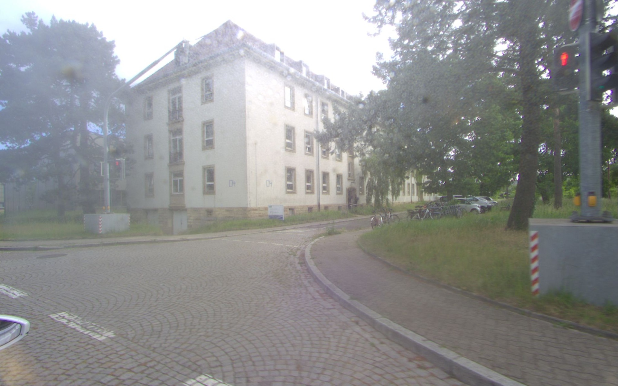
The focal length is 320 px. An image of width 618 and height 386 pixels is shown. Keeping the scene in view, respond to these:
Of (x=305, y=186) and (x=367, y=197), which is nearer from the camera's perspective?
(x=305, y=186)

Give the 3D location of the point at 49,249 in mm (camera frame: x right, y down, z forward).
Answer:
(-9144, 1724, 11098)

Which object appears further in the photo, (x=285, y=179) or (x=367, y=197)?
(x=367, y=197)

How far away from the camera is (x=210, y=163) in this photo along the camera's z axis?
25.0 meters

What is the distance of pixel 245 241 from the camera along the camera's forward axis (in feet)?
39.6

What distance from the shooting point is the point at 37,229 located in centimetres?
1465

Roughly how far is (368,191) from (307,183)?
11.4 m

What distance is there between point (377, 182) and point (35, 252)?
3825cm

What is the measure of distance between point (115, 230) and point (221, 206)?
31.9 feet

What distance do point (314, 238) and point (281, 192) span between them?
13.3 m

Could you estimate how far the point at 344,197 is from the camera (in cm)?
3558

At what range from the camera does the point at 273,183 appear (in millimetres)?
25189

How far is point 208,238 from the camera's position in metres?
14.7

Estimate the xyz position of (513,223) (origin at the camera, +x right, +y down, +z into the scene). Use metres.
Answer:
(7.24, 0.82, 11.22)

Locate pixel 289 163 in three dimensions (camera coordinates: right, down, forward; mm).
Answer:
(-1705, -2903, 26977)

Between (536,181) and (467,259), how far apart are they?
24.8 feet

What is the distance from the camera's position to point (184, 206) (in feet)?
88.2

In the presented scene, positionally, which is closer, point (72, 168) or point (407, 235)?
point (407, 235)

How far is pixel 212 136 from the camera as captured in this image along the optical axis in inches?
987

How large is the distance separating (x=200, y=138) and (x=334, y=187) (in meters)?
14.5

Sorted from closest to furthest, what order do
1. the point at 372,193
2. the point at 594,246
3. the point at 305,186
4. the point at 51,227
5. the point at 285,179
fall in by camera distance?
the point at 594,246 < the point at 51,227 < the point at 285,179 < the point at 305,186 < the point at 372,193

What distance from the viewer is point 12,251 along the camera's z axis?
10.8m

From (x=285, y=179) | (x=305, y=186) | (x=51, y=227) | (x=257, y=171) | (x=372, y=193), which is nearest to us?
(x=51, y=227)
